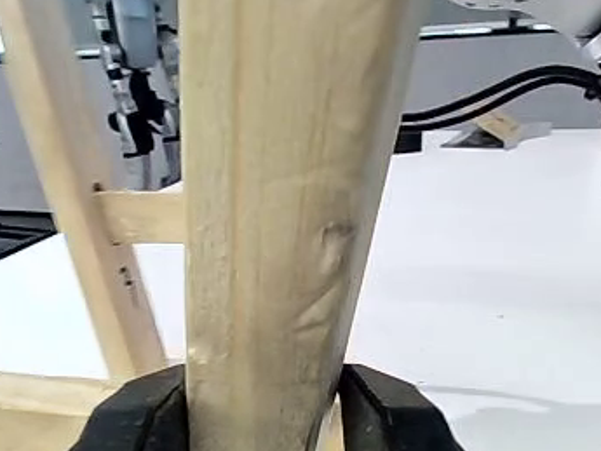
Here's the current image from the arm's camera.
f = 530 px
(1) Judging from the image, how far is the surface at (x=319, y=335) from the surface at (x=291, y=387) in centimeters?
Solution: 1.0
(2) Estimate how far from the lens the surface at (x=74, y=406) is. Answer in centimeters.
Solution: 11.2
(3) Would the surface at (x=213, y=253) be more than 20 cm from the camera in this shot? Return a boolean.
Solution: False
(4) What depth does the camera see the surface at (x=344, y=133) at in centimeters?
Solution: 7.0
